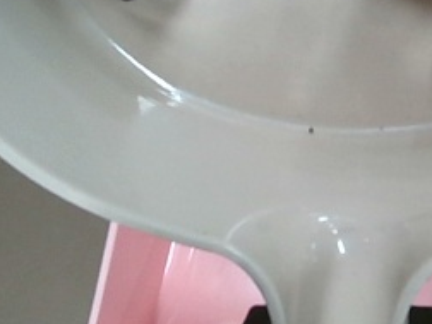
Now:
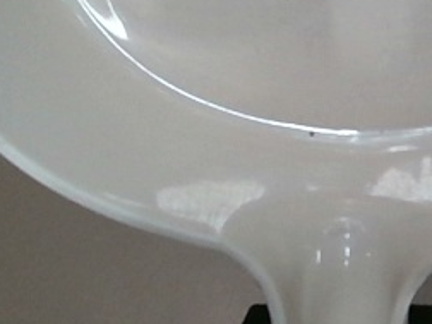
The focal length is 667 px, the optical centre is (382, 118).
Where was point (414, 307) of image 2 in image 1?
on the gripper
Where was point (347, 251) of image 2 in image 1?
moved
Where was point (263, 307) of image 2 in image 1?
on the gripper
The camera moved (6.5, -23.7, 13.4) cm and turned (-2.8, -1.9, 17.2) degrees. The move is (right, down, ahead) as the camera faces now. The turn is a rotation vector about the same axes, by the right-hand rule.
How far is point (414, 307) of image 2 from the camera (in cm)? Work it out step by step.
In image 1: it moves with the camera, so can't triangulate
Depth by eye ≈ 15.9 cm
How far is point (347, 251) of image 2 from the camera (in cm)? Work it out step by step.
In image 1: it moved, so can't triangulate
Depth by eye ≈ 14.7 cm
